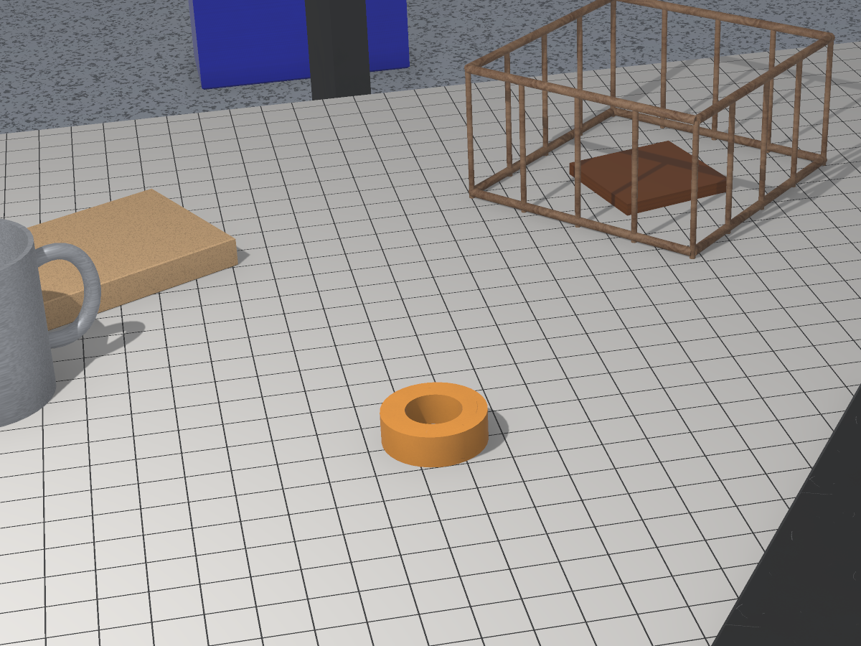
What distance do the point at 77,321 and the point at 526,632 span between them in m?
0.38

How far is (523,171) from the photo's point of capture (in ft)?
4.17

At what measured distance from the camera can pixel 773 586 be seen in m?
0.87

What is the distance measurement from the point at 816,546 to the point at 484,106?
651 millimetres

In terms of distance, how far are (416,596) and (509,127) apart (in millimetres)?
512

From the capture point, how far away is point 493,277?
120.0 cm

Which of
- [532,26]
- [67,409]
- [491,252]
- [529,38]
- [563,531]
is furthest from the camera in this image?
[532,26]

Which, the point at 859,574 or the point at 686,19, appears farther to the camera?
the point at 686,19

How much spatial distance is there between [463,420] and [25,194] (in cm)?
49.1

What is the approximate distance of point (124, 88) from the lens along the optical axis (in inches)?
130.69

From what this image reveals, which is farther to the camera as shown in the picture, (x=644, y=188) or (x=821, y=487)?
(x=644, y=188)

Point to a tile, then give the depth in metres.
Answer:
(654, 177), 1.309 metres

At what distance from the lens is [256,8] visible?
324.4 centimetres

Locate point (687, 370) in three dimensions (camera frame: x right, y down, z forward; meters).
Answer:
(0.151, 0.028, 1.082)

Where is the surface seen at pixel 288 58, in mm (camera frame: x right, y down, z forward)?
(-254, -472, 3297)

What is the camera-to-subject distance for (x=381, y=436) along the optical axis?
1021 millimetres

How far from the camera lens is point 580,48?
4.508ft

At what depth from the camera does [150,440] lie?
1.04 m
